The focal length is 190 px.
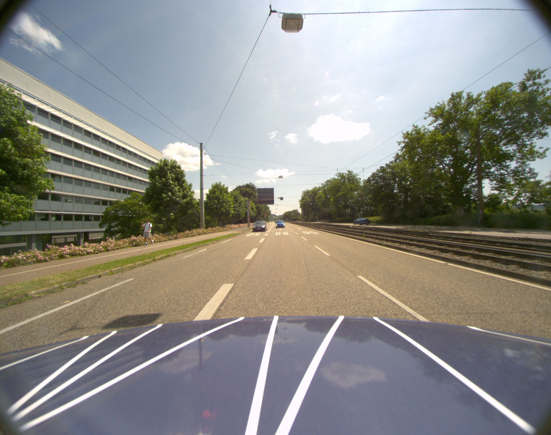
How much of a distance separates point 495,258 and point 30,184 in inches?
742

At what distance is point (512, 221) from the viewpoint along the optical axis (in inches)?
772

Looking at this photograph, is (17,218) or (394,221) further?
(394,221)

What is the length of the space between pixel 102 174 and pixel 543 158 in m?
71.6

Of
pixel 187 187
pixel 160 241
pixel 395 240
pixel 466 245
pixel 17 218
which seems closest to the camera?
pixel 17 218

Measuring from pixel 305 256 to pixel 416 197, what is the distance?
37.5 m

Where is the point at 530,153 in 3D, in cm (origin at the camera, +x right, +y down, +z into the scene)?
(3031, -786, 2311)

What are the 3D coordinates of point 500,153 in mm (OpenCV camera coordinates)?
(28000, -8294, 24183)

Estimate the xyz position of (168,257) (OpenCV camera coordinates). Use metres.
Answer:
(-5.23, 1.81, 9.34)

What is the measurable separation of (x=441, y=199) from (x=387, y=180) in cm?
949

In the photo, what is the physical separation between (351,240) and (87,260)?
50.3ft

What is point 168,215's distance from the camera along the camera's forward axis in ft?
56.1

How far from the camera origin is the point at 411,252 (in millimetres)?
8844

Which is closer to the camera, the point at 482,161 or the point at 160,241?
the point at 160,241

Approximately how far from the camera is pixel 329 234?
2035 cm

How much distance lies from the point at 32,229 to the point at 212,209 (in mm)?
28243

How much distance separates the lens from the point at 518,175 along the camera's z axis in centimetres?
2339

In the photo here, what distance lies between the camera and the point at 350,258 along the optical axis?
813 centimetres

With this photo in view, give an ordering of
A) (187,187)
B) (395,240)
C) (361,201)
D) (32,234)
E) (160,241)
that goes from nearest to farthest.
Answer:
1. (395,240)
2. (160,241)
3. (187,187)
4. (32,234)
5. (361,201)

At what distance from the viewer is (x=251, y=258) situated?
844 centimetres

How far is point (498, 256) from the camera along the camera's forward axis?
7331 mm

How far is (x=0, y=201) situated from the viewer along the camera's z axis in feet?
23.2
